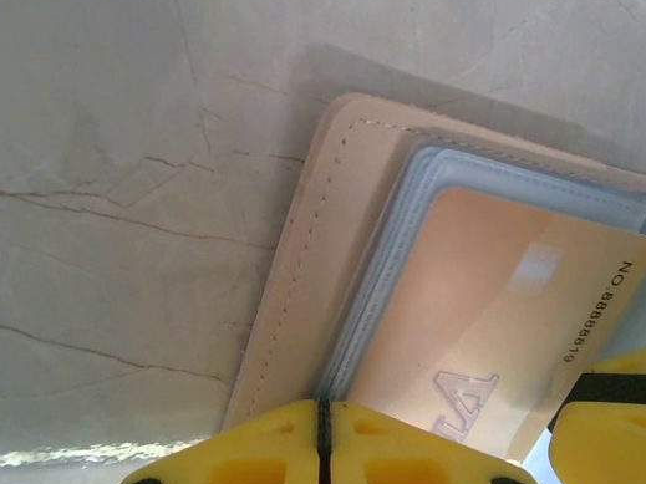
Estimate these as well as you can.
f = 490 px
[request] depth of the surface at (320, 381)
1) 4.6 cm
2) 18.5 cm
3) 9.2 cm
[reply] 3)
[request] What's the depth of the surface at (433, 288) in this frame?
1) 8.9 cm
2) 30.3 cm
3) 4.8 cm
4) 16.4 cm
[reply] 1)
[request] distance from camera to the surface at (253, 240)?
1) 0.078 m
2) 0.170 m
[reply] 1)
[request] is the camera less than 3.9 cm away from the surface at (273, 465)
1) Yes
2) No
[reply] 2)
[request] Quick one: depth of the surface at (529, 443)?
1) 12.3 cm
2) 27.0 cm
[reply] 1)
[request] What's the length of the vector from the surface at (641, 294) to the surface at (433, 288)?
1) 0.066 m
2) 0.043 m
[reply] 1)
